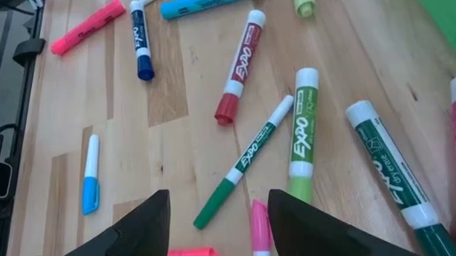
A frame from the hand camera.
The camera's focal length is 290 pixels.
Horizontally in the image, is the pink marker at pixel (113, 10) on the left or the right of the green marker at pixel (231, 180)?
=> left
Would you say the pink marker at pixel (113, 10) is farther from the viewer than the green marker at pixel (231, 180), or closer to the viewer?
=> farther
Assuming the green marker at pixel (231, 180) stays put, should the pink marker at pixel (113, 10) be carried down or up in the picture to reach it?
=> down
